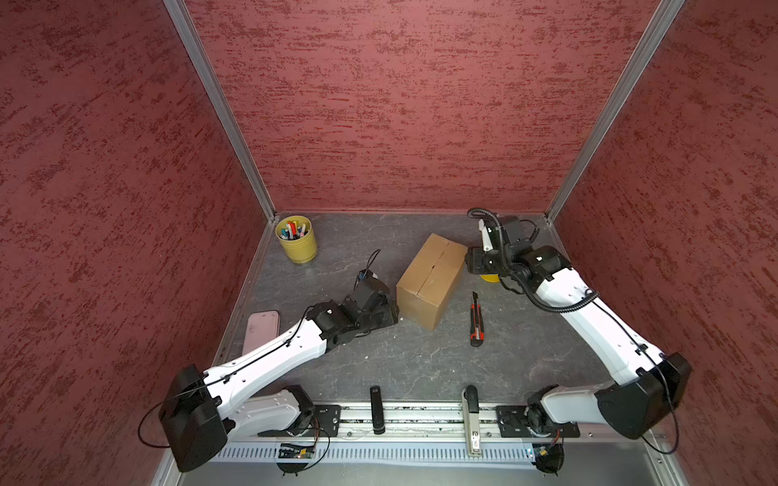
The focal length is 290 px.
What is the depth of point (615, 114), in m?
0.907
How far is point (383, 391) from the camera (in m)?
0.804
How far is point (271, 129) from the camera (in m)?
0.974
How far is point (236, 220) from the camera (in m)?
1.018
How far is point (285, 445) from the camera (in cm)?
73.8
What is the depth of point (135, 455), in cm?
63.4
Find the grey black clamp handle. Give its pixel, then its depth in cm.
(470, 393), 74.9 cm
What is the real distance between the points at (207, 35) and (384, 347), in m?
0.983
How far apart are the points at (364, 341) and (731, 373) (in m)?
0.835
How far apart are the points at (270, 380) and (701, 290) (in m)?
0.907
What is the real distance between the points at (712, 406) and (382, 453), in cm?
73.8
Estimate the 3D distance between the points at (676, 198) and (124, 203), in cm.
124.1
